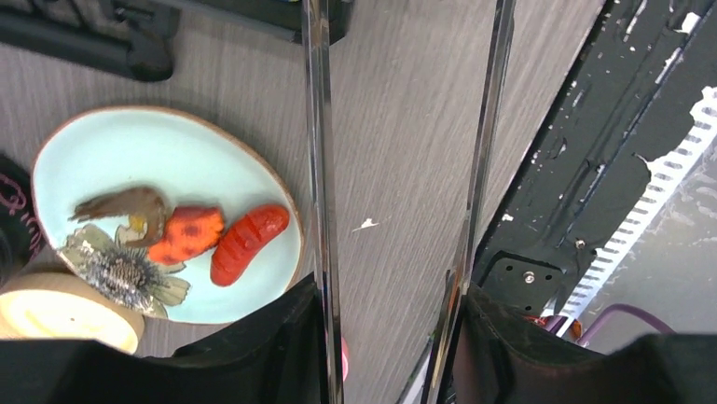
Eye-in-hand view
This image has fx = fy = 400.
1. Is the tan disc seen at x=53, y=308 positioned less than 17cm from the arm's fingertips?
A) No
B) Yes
A
